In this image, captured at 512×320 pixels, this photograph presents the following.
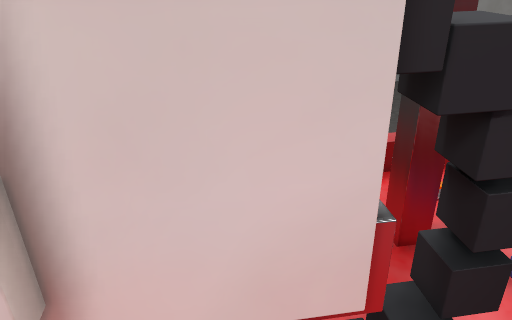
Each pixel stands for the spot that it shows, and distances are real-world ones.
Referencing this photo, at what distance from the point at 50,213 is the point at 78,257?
3.7 centimetres

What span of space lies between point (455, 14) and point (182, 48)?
0.25m

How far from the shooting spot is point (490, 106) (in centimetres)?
31.8

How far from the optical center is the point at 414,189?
0.65m

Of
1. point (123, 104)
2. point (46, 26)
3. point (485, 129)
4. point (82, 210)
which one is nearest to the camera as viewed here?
point (46, 26)

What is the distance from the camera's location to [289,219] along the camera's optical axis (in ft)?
0.89

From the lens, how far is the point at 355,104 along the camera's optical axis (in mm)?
242

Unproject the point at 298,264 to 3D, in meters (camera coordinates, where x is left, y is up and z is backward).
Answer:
(-0.031, -0.076, -0.291)

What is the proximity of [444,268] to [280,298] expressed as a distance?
21.5cm

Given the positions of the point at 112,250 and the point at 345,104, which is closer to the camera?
the point at 345,104

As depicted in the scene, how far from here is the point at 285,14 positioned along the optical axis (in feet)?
0.70

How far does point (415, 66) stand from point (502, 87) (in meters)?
0.09

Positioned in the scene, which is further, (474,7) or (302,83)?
(474,7)

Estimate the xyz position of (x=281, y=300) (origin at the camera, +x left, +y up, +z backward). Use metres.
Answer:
(-0.019, -0.107, -0.304)

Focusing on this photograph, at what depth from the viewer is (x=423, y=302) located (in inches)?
18.05

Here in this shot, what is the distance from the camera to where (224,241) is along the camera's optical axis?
272 mm

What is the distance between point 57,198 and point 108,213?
1.20 inches

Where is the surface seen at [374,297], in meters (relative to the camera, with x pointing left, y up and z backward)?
(-0.104, -0.120, -0.347)

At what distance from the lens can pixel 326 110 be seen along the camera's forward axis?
24.0cm

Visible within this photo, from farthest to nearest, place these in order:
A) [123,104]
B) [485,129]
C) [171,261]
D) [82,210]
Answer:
1. [485,129]
2. [171,261]
3. [82,210]
4. [123,104]

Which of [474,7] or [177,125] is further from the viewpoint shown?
[474,7]

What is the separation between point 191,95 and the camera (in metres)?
0.22
